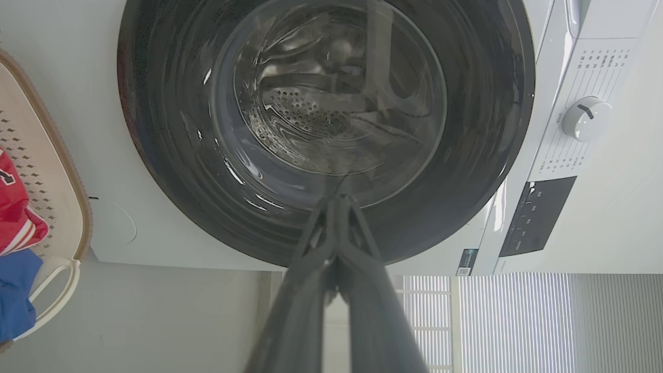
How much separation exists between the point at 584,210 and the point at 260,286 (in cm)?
151.2

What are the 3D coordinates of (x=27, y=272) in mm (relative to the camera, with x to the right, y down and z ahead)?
(-377, 107, 406)

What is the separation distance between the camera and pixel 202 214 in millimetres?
494

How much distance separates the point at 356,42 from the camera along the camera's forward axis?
0.42 meters

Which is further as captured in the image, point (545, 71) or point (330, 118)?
point (330, 118)

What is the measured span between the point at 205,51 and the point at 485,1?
1.026 feet

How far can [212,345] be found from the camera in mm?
1203

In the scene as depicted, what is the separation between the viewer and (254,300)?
1.62m

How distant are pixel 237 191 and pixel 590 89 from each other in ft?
1.61

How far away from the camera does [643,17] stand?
349 millimetres

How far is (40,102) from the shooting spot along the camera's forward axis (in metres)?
0.39

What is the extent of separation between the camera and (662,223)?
1.719 feet

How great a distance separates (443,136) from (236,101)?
0.957 ft

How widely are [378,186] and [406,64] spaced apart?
0.18m

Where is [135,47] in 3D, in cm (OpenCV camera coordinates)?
(-22.1, -15.8, 37.4)

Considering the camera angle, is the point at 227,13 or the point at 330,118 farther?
the point at 330,118

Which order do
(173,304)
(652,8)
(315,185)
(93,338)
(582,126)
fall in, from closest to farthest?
1. (652,8)
2. (582,126)
3. (315,185)
4. (93,338)
5. (173,304)

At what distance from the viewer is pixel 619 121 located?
432 mm

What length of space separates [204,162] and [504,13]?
15.82 inches

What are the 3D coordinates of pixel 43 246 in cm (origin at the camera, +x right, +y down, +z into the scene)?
(-39.2, 8.2, 44.9)

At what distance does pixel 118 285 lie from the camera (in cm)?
74.7

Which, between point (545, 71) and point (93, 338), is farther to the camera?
point (93, 338)

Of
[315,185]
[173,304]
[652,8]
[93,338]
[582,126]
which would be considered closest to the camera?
[652,8]
